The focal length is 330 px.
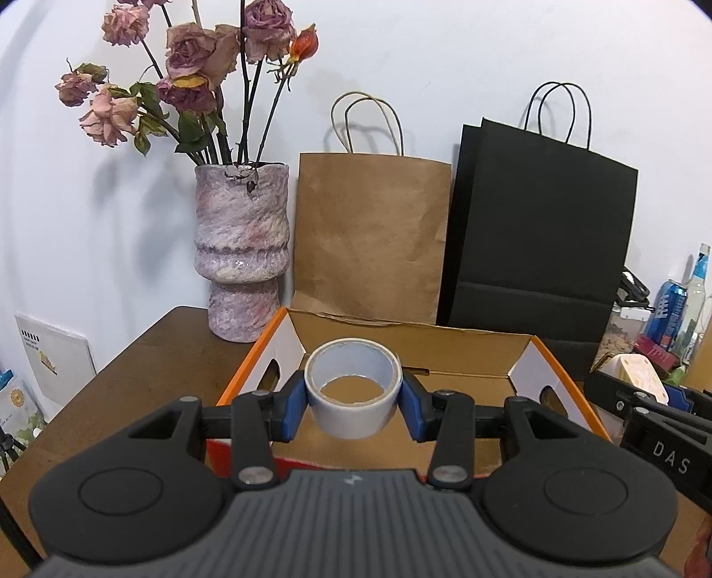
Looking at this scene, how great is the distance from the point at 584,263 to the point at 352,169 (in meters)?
0.34

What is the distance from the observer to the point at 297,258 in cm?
47.3

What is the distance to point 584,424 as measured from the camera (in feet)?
0.82

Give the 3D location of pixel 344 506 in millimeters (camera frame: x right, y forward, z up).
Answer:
(-2, 51, -37)

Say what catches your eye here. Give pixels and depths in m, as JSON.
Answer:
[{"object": "brown table", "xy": [147, 356], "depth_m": 0.386}, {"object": "brown paper bag", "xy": [372, 236], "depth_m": 0.430}, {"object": "open cardboard box", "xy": [445, 351], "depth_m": 0.411}, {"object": "black paper bag", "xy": [541, 231], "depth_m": 0.364}]

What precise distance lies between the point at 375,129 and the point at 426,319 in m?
0.28

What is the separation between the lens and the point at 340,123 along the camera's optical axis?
43.7 centimetres

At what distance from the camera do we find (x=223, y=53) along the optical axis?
0.24 m

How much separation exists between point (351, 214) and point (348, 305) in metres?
0.12

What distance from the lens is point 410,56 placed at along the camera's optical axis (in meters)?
0.39

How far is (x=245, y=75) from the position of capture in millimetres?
277

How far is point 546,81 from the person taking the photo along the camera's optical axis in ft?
1.23

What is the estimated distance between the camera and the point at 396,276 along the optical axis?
1.430ft

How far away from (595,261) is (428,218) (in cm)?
24.3

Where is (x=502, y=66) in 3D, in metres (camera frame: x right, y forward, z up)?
(0.225, 0.377, 0.351)

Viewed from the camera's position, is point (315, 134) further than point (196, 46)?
Yes

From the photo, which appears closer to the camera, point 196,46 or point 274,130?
point 196,46
